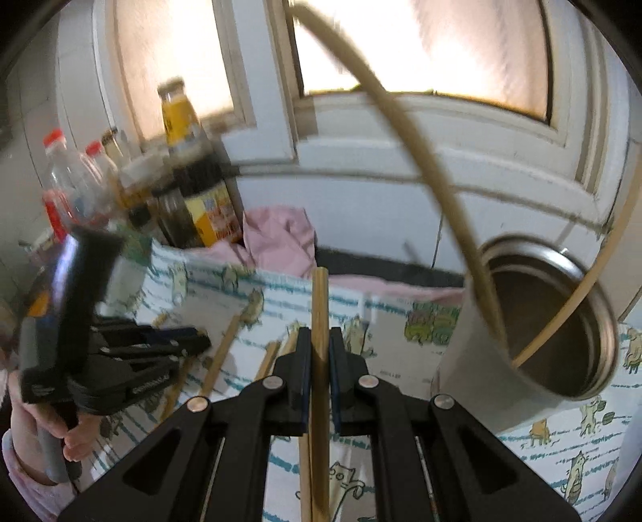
Estimate, in the real 3D scene, the distance from the cloth at (401, 345) to the point at (437, 362).
A. 0.060 metres
B. 0.105 metres
C. 0.034 metres
C. 0.034 metres
closer to camera: the grey metal holder cup at (478, 375) or the cloth at (401, 345)?
A. the grey metal holder cup
B. the cloth
A. the grey metal holder cup
Compared with the point at (437, 362), is the point at (288, 409) farther from the camera?
A. Yes
B. No
B. No
Would the point at (208, 272) be more than 0.6 metres from the camera in this shot?
A. Yes
B. No
B. No
For this image, determine the depth of the point at (227, 391).
A. 1.132 metres
B. 0.180 metres
C. 0.332 metres
D. 0.613 metres
B. 0.180 metres
Say the depth of the point at (448, 111).
A. 0.394 metres
B. 0.198 metres
B. 0.198 metres
